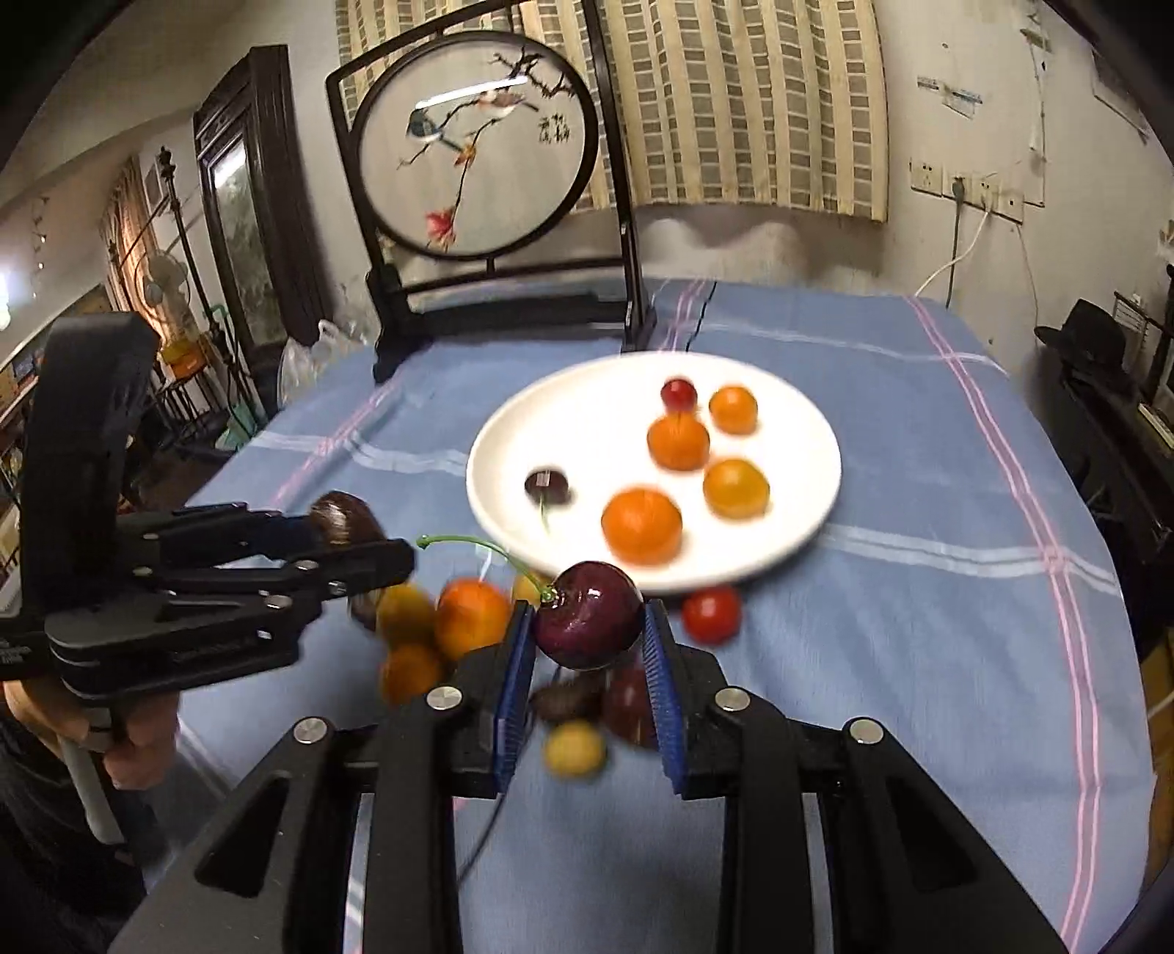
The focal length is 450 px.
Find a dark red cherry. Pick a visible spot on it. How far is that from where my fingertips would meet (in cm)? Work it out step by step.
Where the fingertips would meet: pixel (593, 624), depth ≈ 12.9 cm
Dark red cherry: pixel (588, 613), depth ≈ 10.9 cm
Ahead = object depth - fingertip depth = 10.9 - 12.9 = -2.0 cm
Right of the fingertips ≈ -0.1 cm
Down from the fingertips ≈ -0.8 cm
Straight-line distance = √(ahead² + right² + down²) = √((-2.0)² + (-0.1)² + (-0.8)²) = 2.2 cm
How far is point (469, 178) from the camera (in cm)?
40.4
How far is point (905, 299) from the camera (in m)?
0.523
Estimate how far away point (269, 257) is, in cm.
111.9
